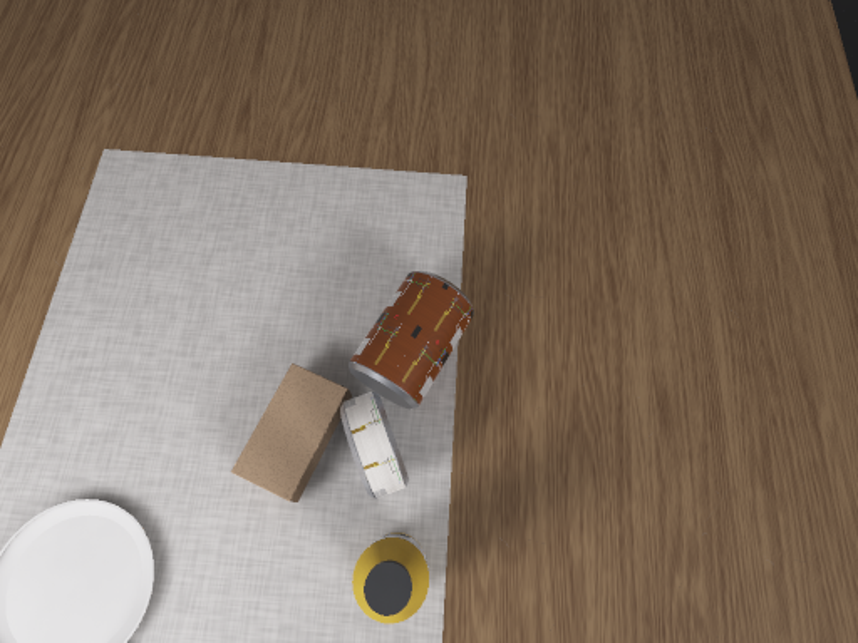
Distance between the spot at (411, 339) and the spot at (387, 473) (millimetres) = 111
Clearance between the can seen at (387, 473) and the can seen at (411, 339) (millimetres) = 6
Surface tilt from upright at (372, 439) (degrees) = 87
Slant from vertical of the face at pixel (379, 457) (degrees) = 67
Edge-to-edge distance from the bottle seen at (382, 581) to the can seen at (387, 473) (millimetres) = 30
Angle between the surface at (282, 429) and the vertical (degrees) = 90
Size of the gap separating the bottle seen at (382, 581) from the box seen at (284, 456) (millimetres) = 76
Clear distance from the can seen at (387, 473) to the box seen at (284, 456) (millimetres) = 5
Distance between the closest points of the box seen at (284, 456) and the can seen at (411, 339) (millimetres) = 14
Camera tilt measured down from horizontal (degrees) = 70
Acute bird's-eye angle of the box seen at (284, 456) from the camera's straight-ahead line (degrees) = 20
